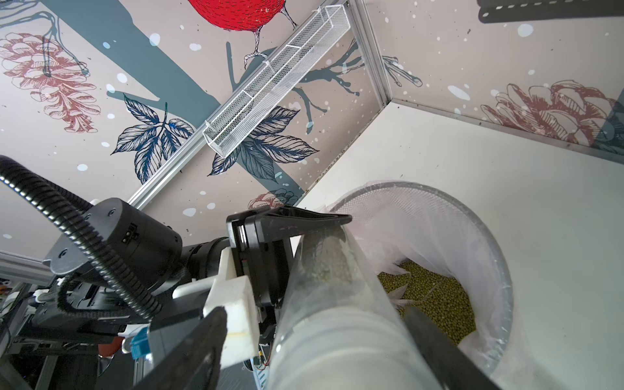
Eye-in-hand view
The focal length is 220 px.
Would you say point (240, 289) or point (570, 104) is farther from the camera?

point (570, 104)

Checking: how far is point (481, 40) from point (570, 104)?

They're about 8.3 inches apart.

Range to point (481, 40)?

Roughly 18.8 inches.

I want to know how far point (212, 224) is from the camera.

28.5 inches or so.

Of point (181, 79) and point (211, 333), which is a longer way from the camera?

The more distant is point (181, 79).

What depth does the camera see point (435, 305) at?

About 16.6 inches from the camera.

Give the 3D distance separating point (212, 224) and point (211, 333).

Approximately 27.8 inches.

